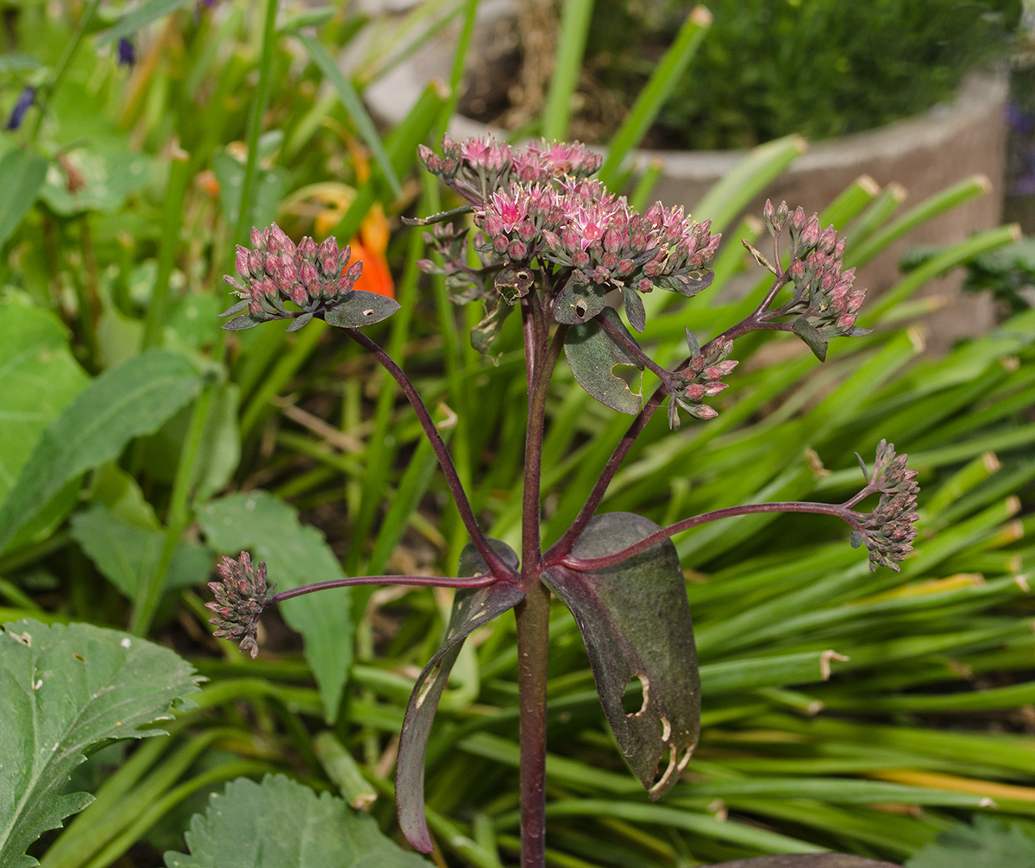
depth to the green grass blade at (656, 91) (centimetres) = 54
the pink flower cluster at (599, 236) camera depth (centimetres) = 28
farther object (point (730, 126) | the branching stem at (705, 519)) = point (730, 126)
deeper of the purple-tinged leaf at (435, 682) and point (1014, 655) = point (1014, 655)
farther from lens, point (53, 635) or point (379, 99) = point (379, 99)
